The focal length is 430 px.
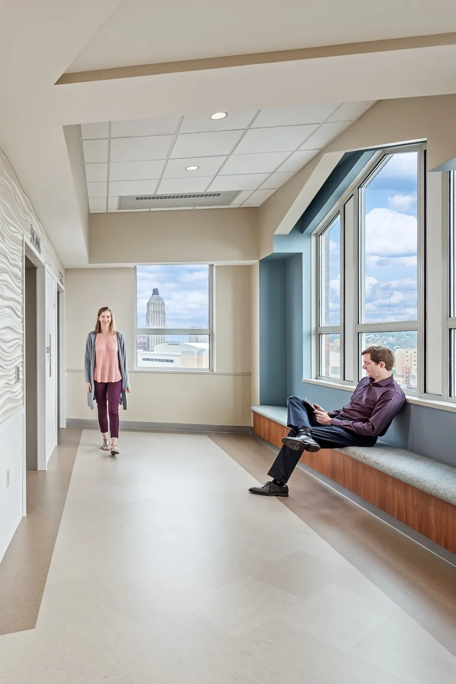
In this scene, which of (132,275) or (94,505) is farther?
(132,275)

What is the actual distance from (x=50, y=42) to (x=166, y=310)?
4.73 meters

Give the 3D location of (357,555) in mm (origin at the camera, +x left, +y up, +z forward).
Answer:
(-737, -1221, 2467)

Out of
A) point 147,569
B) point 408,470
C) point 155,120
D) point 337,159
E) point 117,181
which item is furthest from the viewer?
point 117,181

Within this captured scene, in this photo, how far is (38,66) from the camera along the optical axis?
1748 millimetres

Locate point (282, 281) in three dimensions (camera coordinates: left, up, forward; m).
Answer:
(-0.72, 0.81, 5.75)

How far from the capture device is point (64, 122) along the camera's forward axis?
2.24m

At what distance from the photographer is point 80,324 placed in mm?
6309

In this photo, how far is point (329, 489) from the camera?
12.0ft

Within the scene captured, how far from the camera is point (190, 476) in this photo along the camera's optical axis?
398 centimetres

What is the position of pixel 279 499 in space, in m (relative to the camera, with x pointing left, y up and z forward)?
(-0.41, -1.24, 3.40)

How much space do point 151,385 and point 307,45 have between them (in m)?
4.98

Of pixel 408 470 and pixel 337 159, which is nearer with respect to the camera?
pixel 408 470

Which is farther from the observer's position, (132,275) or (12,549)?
(132,275)

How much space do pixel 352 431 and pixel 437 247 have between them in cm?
153

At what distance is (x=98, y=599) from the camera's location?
2.03 metres

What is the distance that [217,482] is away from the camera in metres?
3.81

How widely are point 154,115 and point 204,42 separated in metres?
0.58

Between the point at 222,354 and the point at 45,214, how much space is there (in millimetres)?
3054

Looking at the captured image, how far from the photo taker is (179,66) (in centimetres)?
189

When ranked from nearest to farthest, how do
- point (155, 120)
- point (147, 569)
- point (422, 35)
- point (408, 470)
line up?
point (422, 35) < point (147, 569) < point (408, 470) < point (155, 120)

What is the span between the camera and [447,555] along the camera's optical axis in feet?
7.90

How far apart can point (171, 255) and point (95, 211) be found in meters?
1.16
